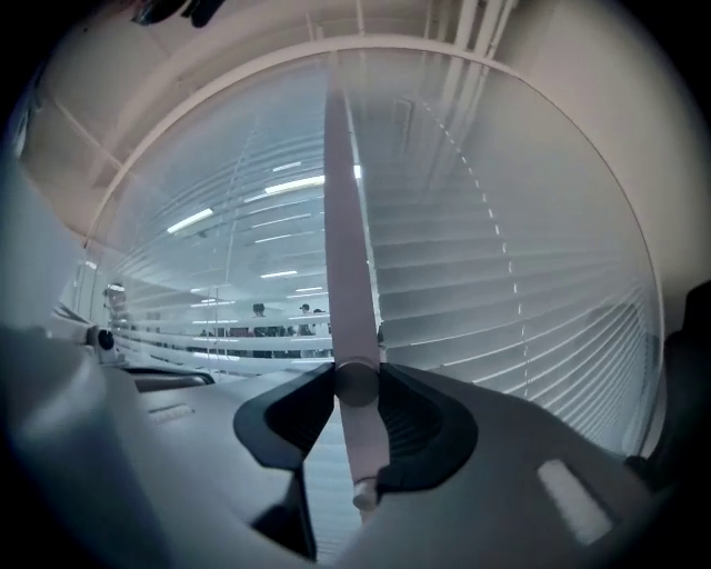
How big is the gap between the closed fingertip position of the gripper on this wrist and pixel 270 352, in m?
0.101

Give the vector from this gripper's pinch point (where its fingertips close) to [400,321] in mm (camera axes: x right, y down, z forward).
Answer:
(47, -16, 43)

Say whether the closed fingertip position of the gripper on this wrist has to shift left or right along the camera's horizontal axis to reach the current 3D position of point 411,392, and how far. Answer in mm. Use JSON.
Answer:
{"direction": "right", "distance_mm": 32}

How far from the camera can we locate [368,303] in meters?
0.109

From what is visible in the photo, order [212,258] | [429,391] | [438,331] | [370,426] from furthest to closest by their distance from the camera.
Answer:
[212,258] → [438,331] → [370,426] → [429,391]

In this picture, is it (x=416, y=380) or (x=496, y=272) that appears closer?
(x=416, y=380)

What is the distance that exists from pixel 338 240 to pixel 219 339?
189mm

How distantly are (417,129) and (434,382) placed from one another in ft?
1.057

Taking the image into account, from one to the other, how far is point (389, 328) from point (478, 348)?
0.090 meters

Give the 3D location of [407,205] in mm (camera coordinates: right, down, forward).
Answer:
(57, -87, 177)

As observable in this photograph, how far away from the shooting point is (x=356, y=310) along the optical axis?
109mm

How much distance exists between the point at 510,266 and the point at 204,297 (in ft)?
1.260

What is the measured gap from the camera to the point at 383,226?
0.173 meters

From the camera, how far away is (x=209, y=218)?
0.210 m

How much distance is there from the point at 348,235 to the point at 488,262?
155 millimetres

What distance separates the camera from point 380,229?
0.172 metres

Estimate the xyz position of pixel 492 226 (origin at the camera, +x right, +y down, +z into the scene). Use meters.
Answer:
(0.164, -0.067, 0.165)

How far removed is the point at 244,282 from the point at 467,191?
11.81 inches

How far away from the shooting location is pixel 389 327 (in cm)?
14.9

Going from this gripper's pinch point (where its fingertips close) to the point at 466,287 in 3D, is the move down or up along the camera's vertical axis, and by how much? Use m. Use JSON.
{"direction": "up", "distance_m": 0.047}

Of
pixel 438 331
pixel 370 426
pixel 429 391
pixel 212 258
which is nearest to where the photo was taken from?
pixel 429 391

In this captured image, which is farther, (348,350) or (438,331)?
(438,331)

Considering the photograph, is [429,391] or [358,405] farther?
[358,405]

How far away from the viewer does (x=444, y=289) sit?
0.154 m

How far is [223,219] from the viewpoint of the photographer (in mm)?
206

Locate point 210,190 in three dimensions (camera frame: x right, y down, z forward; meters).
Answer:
(-0.265, -0.165, 0.224)

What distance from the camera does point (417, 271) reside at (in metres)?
0.160
